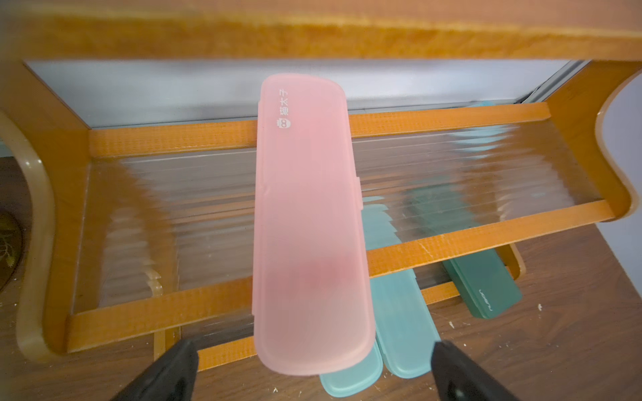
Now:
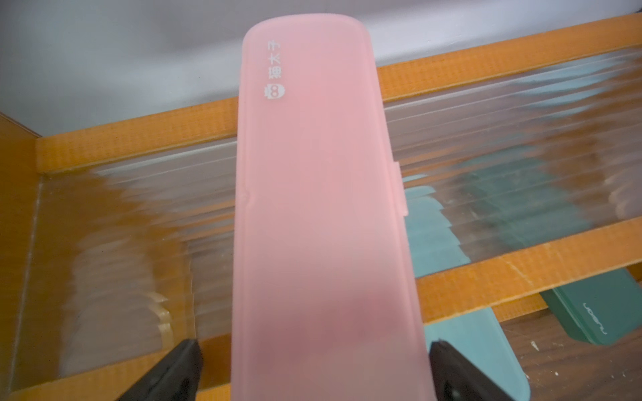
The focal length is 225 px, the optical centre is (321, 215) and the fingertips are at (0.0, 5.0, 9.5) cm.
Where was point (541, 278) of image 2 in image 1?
[438, 254]
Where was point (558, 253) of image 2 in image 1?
[447, 240]
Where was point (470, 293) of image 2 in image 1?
[397, 260]
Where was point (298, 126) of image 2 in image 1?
[299, 147]
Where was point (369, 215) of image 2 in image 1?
[340, 206]
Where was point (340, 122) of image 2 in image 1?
[325, 148]
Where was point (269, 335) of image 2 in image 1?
[275, 277]
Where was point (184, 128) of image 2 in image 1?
[211, 137]
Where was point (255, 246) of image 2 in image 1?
[268, 220]
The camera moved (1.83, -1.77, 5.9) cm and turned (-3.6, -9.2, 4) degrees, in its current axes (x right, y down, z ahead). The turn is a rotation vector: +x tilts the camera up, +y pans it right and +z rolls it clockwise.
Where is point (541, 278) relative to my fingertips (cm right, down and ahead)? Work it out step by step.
Same point in image 1: (438, 254)
Lens distortion: small
Corrected for the turn = (438, 254) rotated by (3.6, 9.2, -4) degrees = (490, 233)
Parallax in x = 490 − 541 = -51 px
Pixels from centre = 490 − 321 = 169 px
Depth = (focal length × move right − pixels from centre × move ahead) / parallax = (225 × 1.83 − 169 × 5.9) / (-51) = (411.75 − 997.1) / (-51) = -585.35 / (-51) = 11.5 cm
Right of the camera ≈ 11.3 cm
Down from the camera ≈ 3.0 cm
From the fingertips = (right, down, depth) − fingertips = (11.3, 3.0, 11.5) − (0.0, 5.0, 9.5) = (11.3, -2.0, 2.0) cm
Would closing now pinch that exact spot? no
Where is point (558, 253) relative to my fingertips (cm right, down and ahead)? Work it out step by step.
Same point in image 1: (447, 240)
Lens distortion: small
Corrected for the turn = (447, 240) rotated by (3.6, 9.2, -4) degrees = (500, 217)
Parallax in x = 500 − 558 = -58 px
Pixels from centre = 500 − 321 = 179 px
Depth = (focal length × move right − pixels from centre × move ahead) / parallax = (225 × 1.83 − 179 × 5.9) / (-58) = (411.75 − 1056.1) / (-58) = -644.35 / (-58) = 11.1 cm
Right of the camera ≈ 11.8 cm
Down from the camera ≈ 1.7 cm
From the fingertips = (right, down, depth) − fingertips = (11.8, 1.7, 11.1) − (0.0, 5.0, 9.5) = (11.8, -3.3, 1.6) cm
Would closing now pinch that exact spot? no
